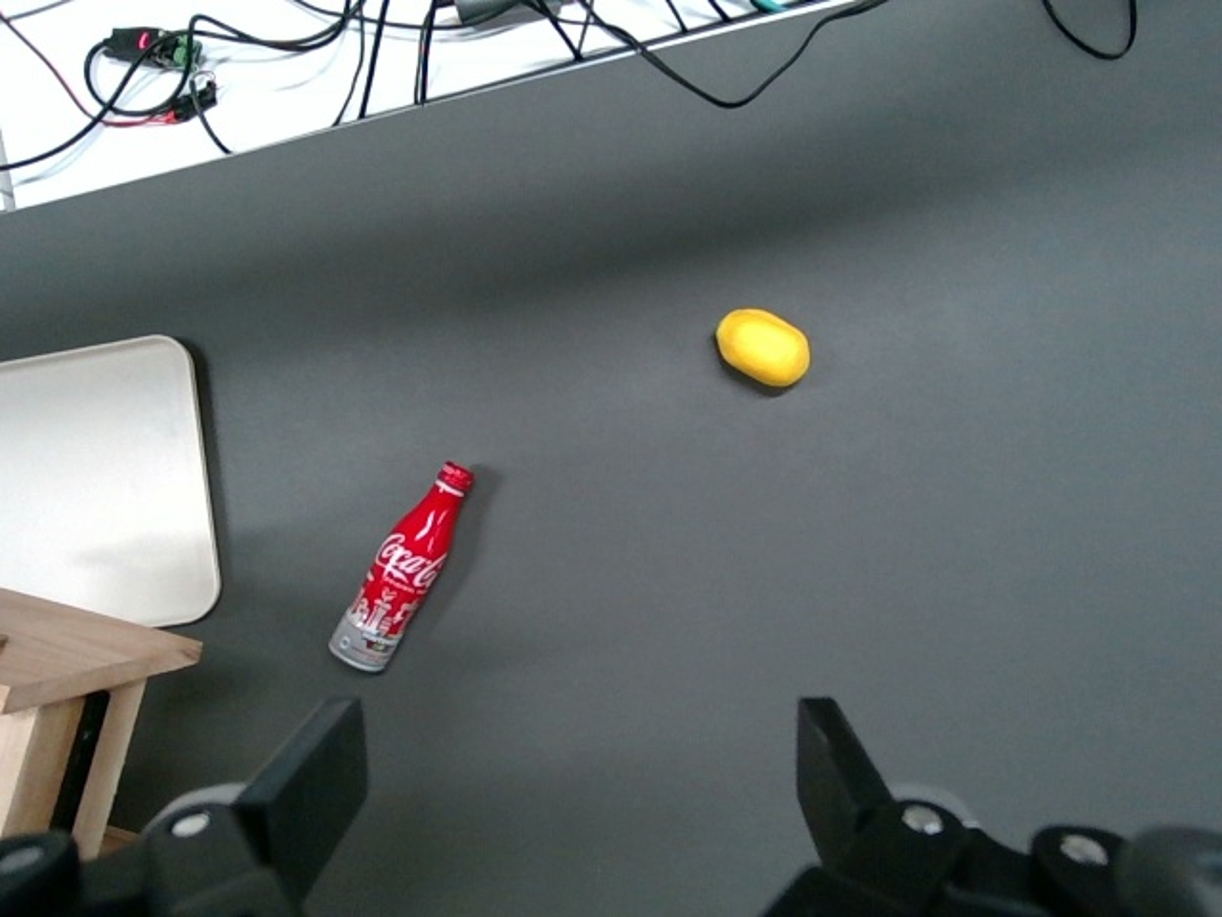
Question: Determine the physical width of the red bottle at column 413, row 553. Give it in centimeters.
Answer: Just about 5.2 cm.

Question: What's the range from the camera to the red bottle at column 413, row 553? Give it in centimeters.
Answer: 62.2 cm or so.

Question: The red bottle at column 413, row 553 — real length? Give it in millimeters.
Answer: Probably 193 mm.

